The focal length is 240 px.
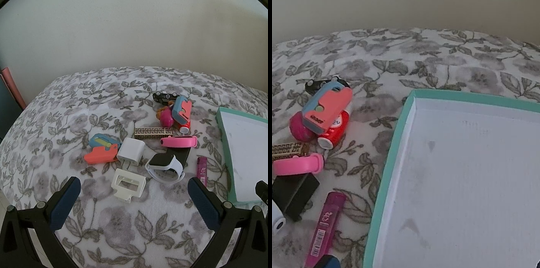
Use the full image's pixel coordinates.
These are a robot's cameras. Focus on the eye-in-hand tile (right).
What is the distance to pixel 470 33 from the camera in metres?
0.477

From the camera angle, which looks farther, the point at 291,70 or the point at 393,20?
the point at 393,20

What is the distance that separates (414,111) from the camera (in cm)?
29.9

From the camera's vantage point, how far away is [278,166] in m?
0.216

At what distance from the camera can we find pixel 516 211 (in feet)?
0.647

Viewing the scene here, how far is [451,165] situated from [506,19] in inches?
16.79

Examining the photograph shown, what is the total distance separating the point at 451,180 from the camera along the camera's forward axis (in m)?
0.228

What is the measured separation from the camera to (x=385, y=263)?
7.02 inches

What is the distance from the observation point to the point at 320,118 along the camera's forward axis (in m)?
0.260

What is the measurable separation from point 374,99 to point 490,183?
198 mm

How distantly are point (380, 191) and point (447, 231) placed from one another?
2.74 inches

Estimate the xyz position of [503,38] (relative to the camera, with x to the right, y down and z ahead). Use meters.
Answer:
(0.202, -0.221, 0.458)

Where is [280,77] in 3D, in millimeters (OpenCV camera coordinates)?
(-266, -132, 442)

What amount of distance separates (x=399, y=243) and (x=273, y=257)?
138mm

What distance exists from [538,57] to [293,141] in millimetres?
455

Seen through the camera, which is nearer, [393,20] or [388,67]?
[388,67]

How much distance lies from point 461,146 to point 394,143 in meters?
0.076

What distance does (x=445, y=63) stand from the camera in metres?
0.386

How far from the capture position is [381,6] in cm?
52.4

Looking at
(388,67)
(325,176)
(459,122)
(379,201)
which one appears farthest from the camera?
(388,67)

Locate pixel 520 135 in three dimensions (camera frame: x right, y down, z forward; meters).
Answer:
(0.136, -0.003, 0.261)

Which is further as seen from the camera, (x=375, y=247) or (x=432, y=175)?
(x=432, y=175)

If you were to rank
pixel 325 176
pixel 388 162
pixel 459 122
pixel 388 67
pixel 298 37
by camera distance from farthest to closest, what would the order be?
pixel 298 37 > pixel 388 67 > pixel 459 122 > pixel 325 176 > pixel 388 162
